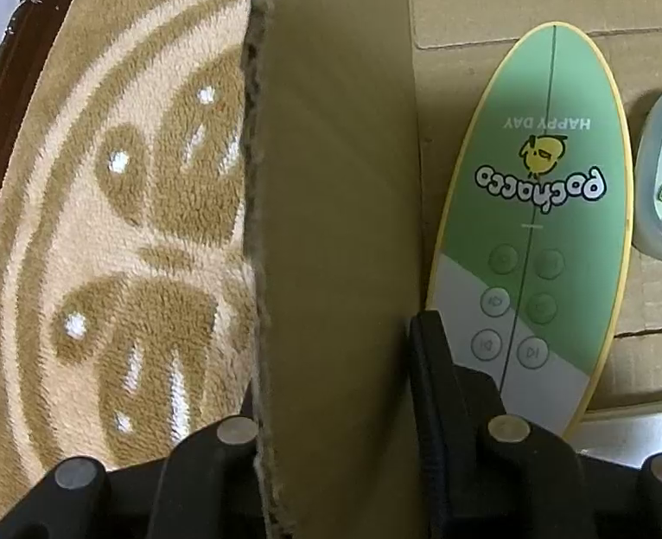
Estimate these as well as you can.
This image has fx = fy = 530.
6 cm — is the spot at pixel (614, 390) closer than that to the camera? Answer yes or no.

no

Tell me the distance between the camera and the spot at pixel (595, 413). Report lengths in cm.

approximately 13.3 cm

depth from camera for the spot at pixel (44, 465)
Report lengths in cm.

approximately 21.9 cm

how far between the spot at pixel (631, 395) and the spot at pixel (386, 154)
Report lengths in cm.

approximately 9.9 cm

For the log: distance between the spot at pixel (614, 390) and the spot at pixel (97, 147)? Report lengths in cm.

approximately 23.5 cm

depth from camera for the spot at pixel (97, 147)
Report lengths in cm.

approximately 23.3 cm

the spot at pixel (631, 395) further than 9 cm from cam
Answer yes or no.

yes

